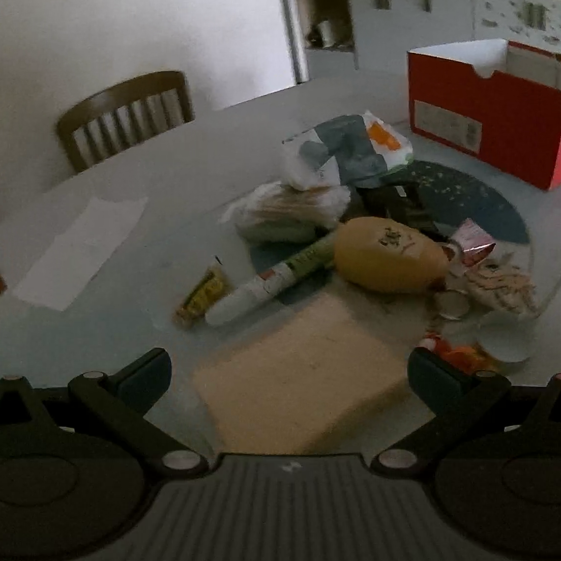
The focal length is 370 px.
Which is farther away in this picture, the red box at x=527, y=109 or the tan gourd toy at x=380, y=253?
the red box
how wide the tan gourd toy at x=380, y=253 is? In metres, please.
about 0.044 metres
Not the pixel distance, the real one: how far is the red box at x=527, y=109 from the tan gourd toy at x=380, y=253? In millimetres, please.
about 244 millimetres
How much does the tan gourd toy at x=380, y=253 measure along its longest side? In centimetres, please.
about 7.3 centimetres
